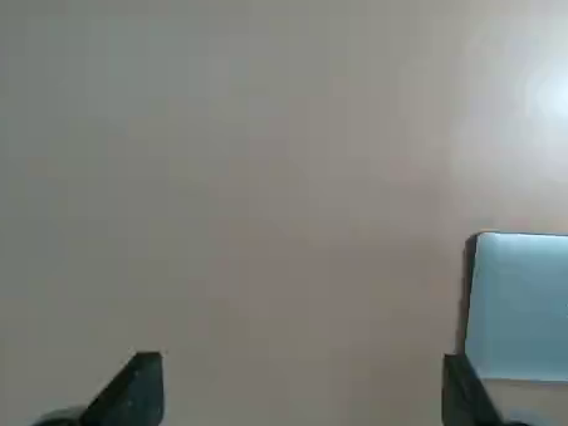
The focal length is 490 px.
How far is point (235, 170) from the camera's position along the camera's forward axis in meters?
0.66

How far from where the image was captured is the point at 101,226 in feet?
2.26

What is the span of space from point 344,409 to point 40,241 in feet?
1.59

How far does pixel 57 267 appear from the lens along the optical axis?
0.71 m

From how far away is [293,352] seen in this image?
0.69 metres

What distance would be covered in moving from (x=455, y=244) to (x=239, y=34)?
0.40 m

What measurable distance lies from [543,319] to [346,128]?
1.243ft

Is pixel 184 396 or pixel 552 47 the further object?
pixel 184 396

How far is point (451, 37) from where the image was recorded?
23.53 inches

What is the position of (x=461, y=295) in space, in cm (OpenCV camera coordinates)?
(24.5, 11.4, 65.3)

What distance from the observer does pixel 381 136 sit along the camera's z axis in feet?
2.06

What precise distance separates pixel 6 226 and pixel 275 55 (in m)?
0.44

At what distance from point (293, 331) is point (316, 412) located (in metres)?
0.13

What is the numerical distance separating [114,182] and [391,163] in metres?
0.37

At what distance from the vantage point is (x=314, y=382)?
69.6 cm

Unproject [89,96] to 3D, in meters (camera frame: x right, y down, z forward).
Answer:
(-0.252, -0.153, 0.660)

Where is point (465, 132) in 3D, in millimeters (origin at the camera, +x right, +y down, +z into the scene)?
(238, -105, 616)

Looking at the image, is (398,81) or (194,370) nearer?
(398,81)

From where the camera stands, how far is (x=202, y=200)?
0.67m

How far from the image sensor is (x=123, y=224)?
685 mm
